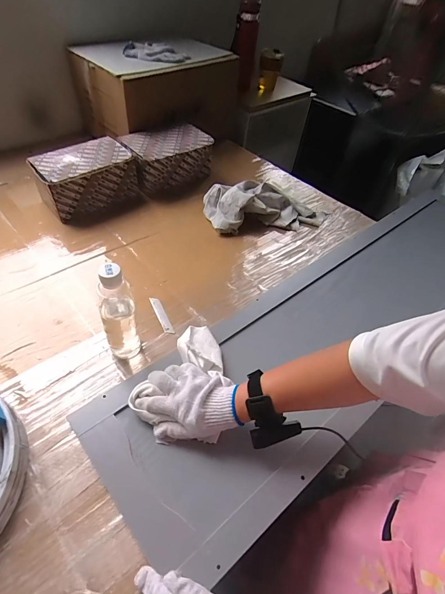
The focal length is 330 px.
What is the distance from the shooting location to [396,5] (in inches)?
67.51

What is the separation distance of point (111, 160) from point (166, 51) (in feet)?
1.477

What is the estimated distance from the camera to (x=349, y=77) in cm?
171.8

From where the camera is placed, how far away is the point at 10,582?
0.347m

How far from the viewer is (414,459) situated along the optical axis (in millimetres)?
591

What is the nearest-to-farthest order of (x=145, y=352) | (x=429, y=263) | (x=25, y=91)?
(x=145, y=352) < (x=429, y=263) < (x=25, y=91)

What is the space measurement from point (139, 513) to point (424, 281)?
2.640 ft

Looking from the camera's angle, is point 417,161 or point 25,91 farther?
point 417,161

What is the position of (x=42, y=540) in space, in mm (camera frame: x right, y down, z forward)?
(-229, 310, 378)

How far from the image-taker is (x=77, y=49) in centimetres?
106.0

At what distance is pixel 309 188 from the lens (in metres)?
1.064

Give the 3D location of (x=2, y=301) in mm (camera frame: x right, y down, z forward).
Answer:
(-452, 11, 640)

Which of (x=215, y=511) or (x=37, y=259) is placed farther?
(x=37, y=259)

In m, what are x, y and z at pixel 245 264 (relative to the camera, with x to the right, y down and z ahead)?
(0.053, -0.075, 0.791)

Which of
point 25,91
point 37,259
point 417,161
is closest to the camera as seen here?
point 37,259

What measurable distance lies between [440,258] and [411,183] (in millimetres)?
1229

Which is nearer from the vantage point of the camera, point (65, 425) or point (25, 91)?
point (65, 425)

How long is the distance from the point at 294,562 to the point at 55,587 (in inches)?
14.79

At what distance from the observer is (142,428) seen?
1.569 feet

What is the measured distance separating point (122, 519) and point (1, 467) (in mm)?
181

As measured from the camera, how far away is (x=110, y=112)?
40.64 inches

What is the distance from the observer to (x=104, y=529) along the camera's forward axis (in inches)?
15.45

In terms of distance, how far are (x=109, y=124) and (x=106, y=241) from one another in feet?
1.653
